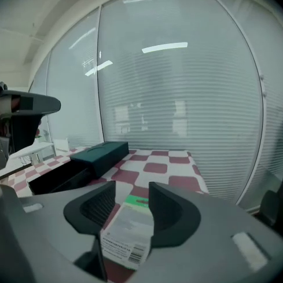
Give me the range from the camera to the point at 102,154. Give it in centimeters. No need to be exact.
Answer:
28
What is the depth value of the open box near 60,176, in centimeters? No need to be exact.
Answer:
22
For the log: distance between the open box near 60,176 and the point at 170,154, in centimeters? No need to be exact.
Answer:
46
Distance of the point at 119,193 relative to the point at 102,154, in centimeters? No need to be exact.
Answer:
15
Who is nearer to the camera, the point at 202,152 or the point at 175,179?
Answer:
point at 175,179
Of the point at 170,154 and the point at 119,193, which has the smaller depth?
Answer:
point at 119,193
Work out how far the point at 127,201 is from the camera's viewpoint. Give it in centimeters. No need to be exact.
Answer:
17
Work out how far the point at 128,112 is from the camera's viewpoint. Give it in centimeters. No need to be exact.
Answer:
49
